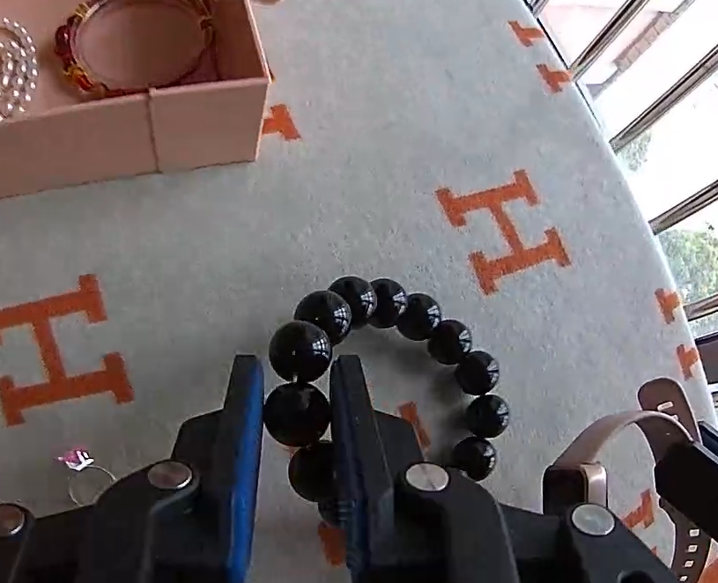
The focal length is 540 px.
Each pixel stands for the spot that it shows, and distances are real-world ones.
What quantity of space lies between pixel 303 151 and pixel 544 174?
4.17 inches

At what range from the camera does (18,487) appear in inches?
5.58

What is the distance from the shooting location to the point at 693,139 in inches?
38.54

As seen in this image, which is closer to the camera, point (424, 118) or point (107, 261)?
point (107, 261)

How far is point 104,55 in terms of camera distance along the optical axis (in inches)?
7.19

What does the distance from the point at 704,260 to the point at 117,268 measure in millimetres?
1345

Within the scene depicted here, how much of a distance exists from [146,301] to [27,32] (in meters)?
0.13

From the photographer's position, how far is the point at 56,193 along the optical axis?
16.8cm

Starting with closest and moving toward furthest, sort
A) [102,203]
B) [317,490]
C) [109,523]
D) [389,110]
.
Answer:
1. [109,523]
2. [317,490]
3. [102,203]
4. [389,110]

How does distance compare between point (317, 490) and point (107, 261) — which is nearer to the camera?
point (317, 490)

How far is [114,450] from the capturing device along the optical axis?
15.4cm

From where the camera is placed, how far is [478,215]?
0.685ft

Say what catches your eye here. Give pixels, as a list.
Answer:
- red bangle (136, 41)
- black bead bracelet (401, 389)

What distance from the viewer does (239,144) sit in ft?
0.58

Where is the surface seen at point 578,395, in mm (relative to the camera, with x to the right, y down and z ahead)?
(88, 42, 201)

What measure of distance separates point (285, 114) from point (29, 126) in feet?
0.32

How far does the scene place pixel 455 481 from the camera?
0.276ft

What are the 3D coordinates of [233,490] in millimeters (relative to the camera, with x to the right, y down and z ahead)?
(-19, 32, 80)
